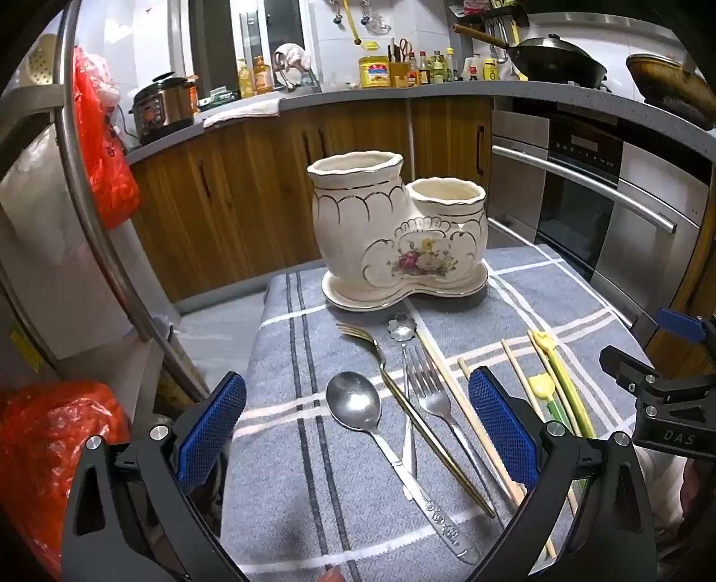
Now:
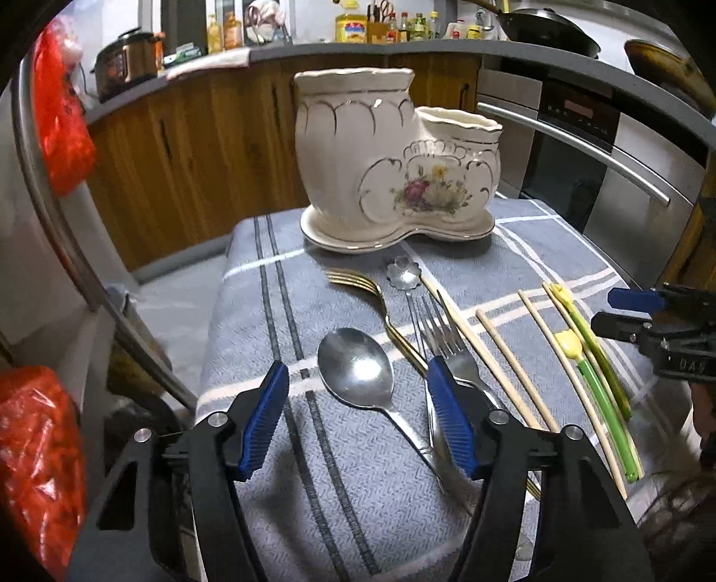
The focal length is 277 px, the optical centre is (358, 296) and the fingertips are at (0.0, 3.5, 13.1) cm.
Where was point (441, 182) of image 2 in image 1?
[429, 252]
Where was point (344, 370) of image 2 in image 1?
[344, 402]
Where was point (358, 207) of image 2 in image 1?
[362, 277]
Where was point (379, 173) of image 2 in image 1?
[376, 252]
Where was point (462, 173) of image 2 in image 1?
[447, 243]
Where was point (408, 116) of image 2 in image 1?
[398, 201]
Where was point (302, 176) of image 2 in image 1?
[319, 247]
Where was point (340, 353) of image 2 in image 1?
[342, 390]
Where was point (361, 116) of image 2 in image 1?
[358, 208]
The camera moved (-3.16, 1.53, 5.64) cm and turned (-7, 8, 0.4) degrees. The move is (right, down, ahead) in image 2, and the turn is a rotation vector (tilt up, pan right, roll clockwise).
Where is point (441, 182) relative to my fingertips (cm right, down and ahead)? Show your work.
Match in image 1: (429, 252)
Lens distortion: too large to triangulate
Estimated depth ≈ 19.2 cm
Right of the camera ≈ 6.3 cm
Down from the camera ≈ -8.7 cm
Offset = (right, down, depth) - fingertips = (6.3, -8.7, 19.2) - (0.0, 3.5, 13.1) = (6.3, -12.2, 6.1) cm
Between the fingers? no
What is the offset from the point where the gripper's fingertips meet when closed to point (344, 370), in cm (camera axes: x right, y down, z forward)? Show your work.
Match in image 1: (344, 402)
Lens distortion: small
Corrected for the turn = (344, 402) rotated by (7, -8, -0.4) degrees = (307, 366)
Parallax in x = 307 - 344 = -37 px
Pixels from centre = 307 - 358 = -51 px
Depth = (focal length × move right - pixels from centre × move ahead) / parallax = (277 × (-3.16) - (-51) × 5.64) / (-37) = (-875.32 - (-287.64)) / (-37) = -587.68 / (-37) = 15.9 cm
Right of the camera ≈ -0.8 cm
Down from the camera ≈ 4.4 cm
Offset = (right, down, depth) - fingertips = (-0.8, 4.4, 15.9) - (0.0, 3.5, 13.1) = (-0.8, 0.9, 2.8) cm
Between the fingers? no
